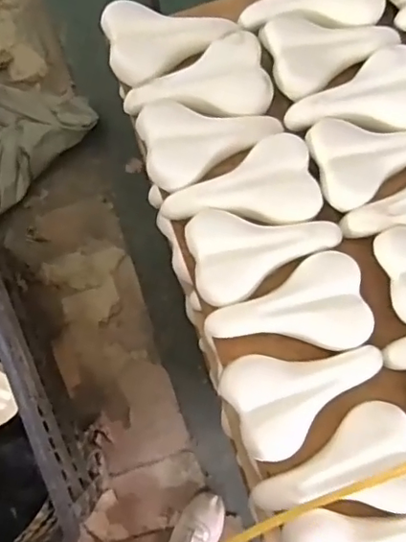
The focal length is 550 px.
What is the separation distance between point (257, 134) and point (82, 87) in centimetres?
70.3

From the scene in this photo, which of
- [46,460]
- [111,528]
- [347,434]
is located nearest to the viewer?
[46,460]

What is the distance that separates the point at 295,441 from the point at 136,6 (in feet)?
2.61

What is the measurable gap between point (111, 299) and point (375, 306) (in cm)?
60.1

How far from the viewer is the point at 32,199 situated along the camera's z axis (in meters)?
1.31

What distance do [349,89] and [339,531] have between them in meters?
0.70

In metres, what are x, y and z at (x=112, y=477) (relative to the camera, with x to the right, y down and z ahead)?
(-0.200, 0.449, 1.190)

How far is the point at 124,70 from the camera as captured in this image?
3.154ft

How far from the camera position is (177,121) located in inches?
37.19

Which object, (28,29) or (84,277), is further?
(28,29)

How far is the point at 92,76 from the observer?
4.793 feet

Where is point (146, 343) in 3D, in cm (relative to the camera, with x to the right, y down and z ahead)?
(-13.0, 16.5, 125.2)

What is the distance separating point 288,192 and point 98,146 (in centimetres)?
61.8

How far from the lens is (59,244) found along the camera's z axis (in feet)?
4.33

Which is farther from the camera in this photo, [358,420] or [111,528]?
[111,528]

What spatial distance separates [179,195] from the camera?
93.7 cm

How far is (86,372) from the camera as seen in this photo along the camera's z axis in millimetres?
1250

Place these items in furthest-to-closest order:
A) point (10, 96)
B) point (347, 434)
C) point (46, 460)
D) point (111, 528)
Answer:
point (10, 96), point (111, 528), point (347, 434), point (46, 460)

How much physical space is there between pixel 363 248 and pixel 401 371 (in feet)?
0.68

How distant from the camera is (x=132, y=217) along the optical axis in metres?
1.33

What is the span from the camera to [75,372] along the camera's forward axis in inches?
49.17

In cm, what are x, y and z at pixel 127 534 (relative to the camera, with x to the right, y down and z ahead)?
(-16.2, 56.0, 116.1)

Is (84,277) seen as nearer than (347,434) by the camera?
No
